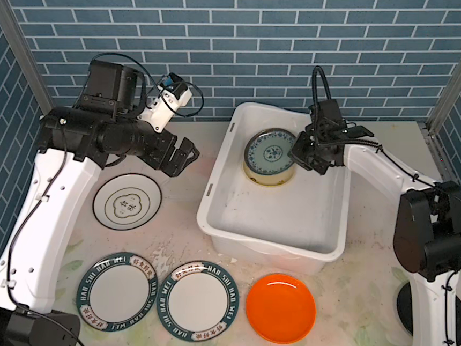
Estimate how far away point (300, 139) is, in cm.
92.9
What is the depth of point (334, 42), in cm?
104.8
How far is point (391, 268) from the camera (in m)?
0.938
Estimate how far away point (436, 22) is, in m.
1.010
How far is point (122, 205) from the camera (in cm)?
104.5
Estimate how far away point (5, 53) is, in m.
0.994
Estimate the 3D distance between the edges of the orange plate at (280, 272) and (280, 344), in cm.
15.4
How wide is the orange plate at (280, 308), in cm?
15.3
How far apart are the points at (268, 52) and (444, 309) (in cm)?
73.3
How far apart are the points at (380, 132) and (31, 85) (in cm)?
105.5
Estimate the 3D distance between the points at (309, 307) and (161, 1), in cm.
79.4
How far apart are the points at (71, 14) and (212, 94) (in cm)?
43.0
